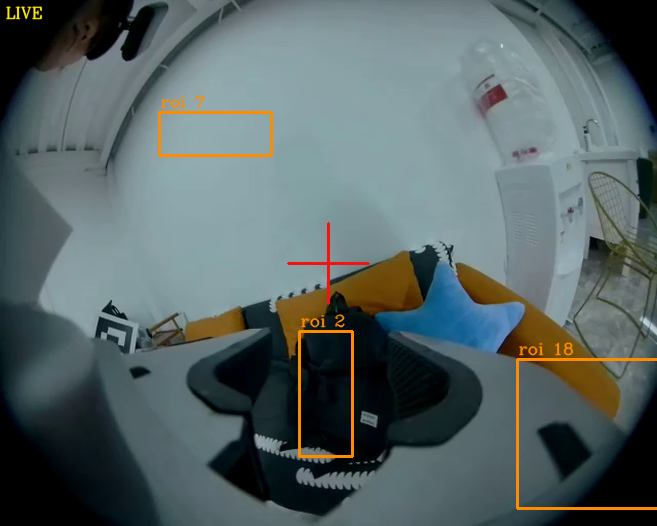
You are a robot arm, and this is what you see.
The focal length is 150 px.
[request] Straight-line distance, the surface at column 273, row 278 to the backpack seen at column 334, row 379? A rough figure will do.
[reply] Roughly 0.47 metres.
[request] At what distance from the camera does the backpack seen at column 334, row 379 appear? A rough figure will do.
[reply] 0.35 metres, roughly.
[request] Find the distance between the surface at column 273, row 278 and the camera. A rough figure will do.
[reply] Its depth is about 0.67 metres.
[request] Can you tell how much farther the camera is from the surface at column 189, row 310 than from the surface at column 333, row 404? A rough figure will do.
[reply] That's about 0.52 metres.
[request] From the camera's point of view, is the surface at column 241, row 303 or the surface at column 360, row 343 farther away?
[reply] The surface at column 241, row 303 is further.
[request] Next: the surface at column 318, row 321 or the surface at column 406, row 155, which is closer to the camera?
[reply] The surface at column 318, row 321 is closest.
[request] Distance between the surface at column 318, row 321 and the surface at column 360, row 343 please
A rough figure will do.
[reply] Roughly 0.11 metres in a straight line.
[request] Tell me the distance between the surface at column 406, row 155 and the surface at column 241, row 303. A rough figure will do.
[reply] 0.99 metres
